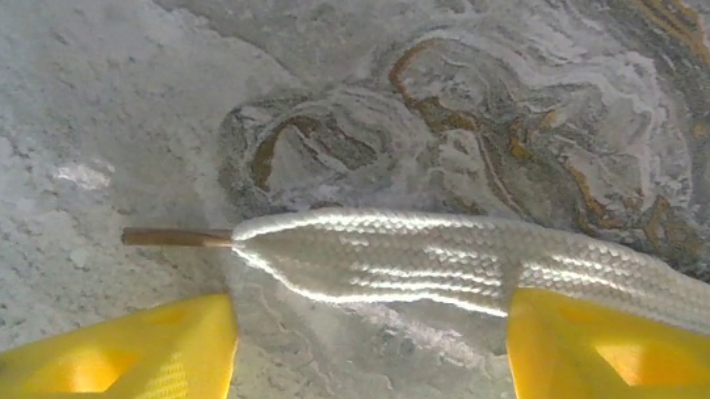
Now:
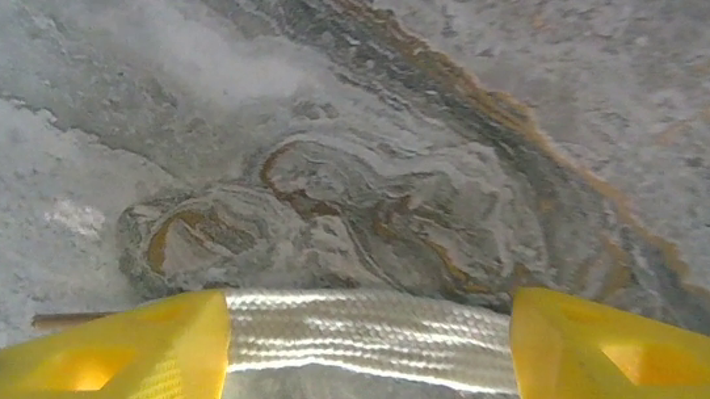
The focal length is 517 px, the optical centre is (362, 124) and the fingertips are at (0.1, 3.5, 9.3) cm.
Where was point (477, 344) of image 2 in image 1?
[606, 285]
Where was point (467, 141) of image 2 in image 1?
[626, 49]
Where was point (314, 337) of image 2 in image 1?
[432, 268]
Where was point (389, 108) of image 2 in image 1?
[544, 4]
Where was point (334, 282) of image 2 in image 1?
[457, 208]
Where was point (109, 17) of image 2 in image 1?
out of view
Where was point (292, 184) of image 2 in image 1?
[424, 90]
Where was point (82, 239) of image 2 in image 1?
[178, 144]
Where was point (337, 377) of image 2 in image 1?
[450, 315]
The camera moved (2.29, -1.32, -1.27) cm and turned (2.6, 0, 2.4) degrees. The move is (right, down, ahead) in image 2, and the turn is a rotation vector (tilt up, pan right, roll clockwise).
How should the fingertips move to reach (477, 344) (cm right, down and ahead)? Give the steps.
Same point in image 1: (606, 285)
Lens distortion: small
Corrected for the turn = (606, 285) rotated by (-2.6, 0, -2.4) degrees = (617, 301)
Disparity in x = 617 - 477 = 140 px
Pixels from centre = 617 - 362 = 255 px
Depth = (focal length · move right - pixels from centre · move ahead) / disparity = (517 · 2.29 - 255 · (-1.27)) / 140 = (1183.93 - (-323.85)) / 140 = 1507.78 / 140 = 10.8 cm
Right of the camera = (x - centre x) · depth / focal length = (477 - 362) · 10.8 / 517 = 2.4 cm
Down from the camera = (y - centre y) · depth / focal length = (344 - 124) · 10.8 / 517 = 4.6 cm
From the fingertips = (right, down, depth) - fingertips = (2.4, 4.6, 10.8) - (0.1, 3.5, 9.3) = (2.3, 1.1, 1.5) cm
Would the fingertips close on that exact spot? maybe
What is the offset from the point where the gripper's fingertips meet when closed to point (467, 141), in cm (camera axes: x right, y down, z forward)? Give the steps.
Same point in image 1: (626, 49)
Lens distortion: small
Corrected for the turn = (626, 49) rotated by (-2.6, 0, -2.4) degrees = (622, 62)
Disparity in x = 622 - 467 = 155 px
Pixels from centre = 622 - 362 = 260 px
Depth = (focal length · move right - pixels from centre · move ahead) / disparity = (517 · 2.29 - 260 · (-1.27)) / 155 = (1183.93 - (-330.2)) / 155 = 1514.13 / 155 = 9.8 cm
Right of the camera = (x - centre x) · depth / focal length = (467 - 362) · 9.8 / 517 = 2.0 cm
Down from the camera = (y - centre y) · depth / focal length = (141 - 124) · 9.8 / 517 = 0.3 cm
From the fingertips = (right, down, depth) - fingertips = (2.0, 0.3, 9.8) - (0.1, 3.5, 9.3) = (1.9, -3.2, 0.5) cm
Would the fingertips close on that exact spot? no
